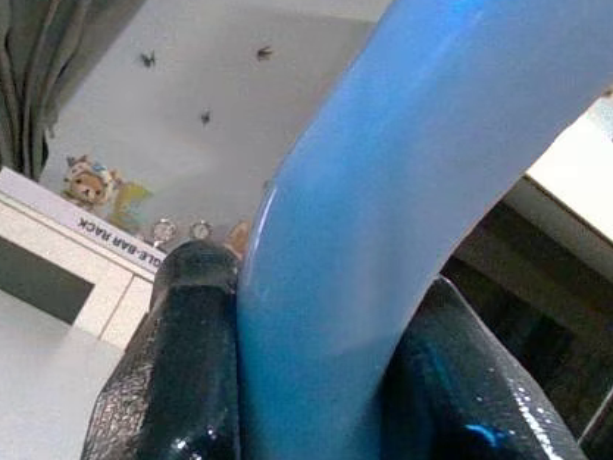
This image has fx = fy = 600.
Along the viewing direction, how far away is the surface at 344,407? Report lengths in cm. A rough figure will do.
Estimated at 7 centimeters.
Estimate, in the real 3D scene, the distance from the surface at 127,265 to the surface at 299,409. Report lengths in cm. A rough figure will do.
It comes to 114 centimeters.
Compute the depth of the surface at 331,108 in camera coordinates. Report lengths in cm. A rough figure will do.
About 7 centimeters from the camera.
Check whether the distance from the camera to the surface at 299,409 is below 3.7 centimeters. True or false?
False
